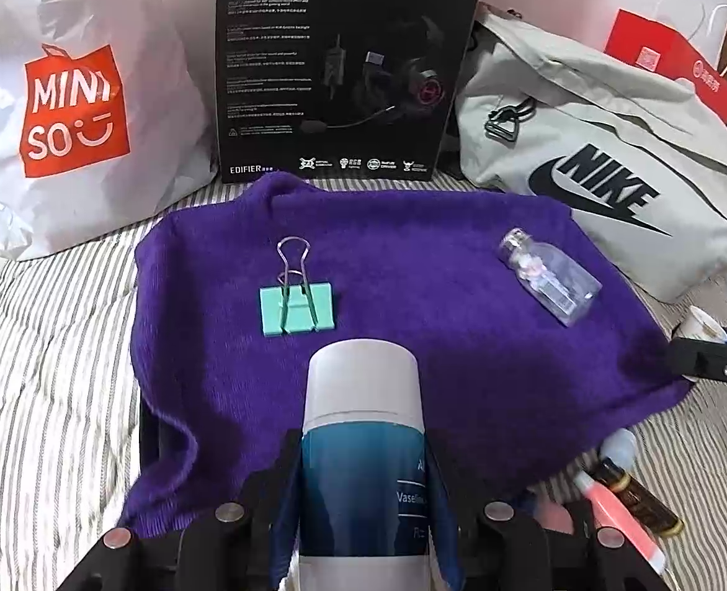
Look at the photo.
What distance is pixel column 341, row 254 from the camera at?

27.1 centimetres.

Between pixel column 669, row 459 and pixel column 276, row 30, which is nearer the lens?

Pixel column 669, row 459.

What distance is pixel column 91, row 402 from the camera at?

17.4 centimetres.

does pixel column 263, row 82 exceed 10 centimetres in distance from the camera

Yes.

